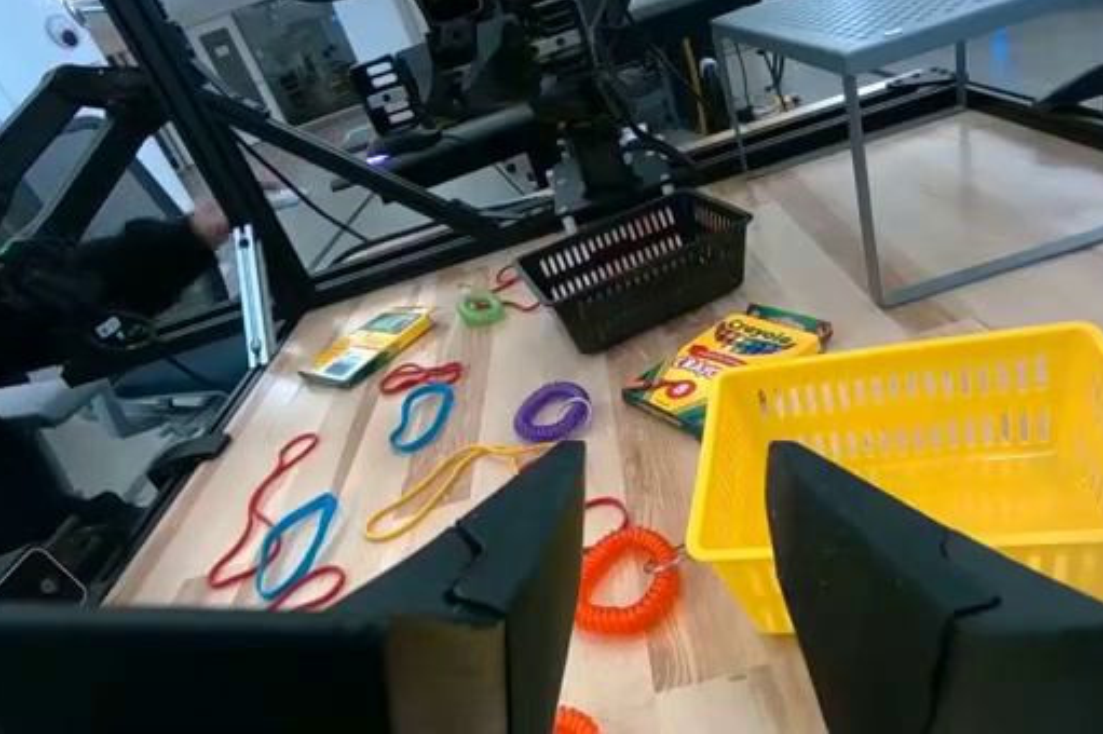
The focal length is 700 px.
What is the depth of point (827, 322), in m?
0.424
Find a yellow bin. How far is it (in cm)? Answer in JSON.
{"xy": [1004, 428], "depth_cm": 29.6}
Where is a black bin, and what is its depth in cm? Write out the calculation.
Position in the image: (635, 270)
Edge pixels: (550, 308), (750, 221)
Size in the image = √((750 − 550)² + (308 − 221)²) = 218 px
Physical size ≈ 14.7 cm
Distance from the camera = focal length × physical size ÷ size in the image = 700 × 14.7 ÷ 218 = 47.2 cm
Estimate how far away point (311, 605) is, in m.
0.353
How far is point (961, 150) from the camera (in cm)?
61.1
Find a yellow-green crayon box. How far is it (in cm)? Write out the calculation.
Position in the image: (365, 348)
Edge pixels: (314, 381), (430, 309)
Size in the image = √((430 − 314)² + (381 − 309)²) = 137 px
Physical size ≈ 11.6 cm
Distance from the camera = focal length × physical size ÷ size in the image = 700 × 11.6 ÷ 137 = 59.3 cm
